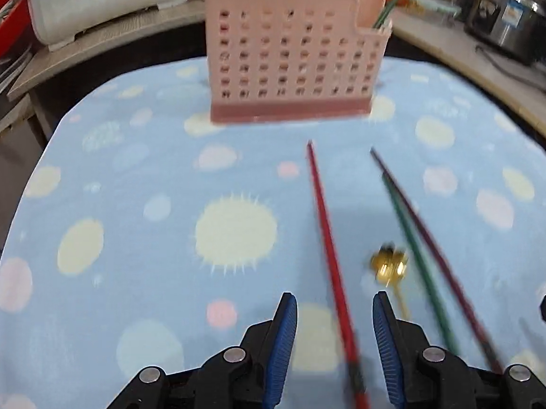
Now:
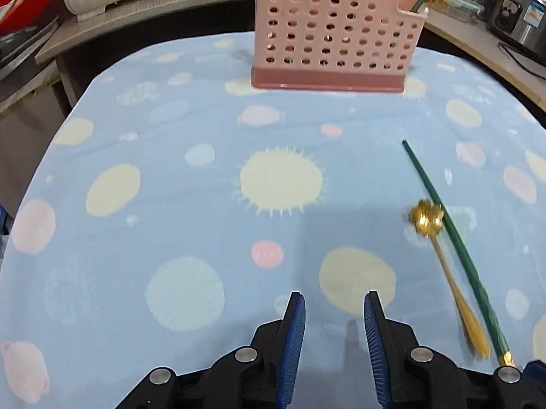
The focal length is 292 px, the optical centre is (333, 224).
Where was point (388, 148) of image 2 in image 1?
[348, 185]
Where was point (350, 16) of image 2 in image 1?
[305, 41]
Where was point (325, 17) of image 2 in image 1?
[278, 44]
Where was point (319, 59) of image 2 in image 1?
[276, 90]
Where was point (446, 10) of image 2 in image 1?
[422, 14]
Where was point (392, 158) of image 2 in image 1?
[352, 197]
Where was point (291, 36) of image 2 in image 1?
[244, 68]
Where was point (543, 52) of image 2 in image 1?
[523, 51]
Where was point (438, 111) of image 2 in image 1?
[407, 133]
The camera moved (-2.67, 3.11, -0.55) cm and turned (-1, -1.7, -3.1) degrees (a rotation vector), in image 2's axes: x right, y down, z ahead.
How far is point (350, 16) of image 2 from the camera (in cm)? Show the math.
Match in image 1: (305, 41)
Lens distortion: too large to triangulate
Depth by eye: about 24.0 cm
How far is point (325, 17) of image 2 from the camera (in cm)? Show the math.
Match in image 1: (278, 44)
Lens distortion: too large to triangulate
Depth by eye: about 23.2 cm
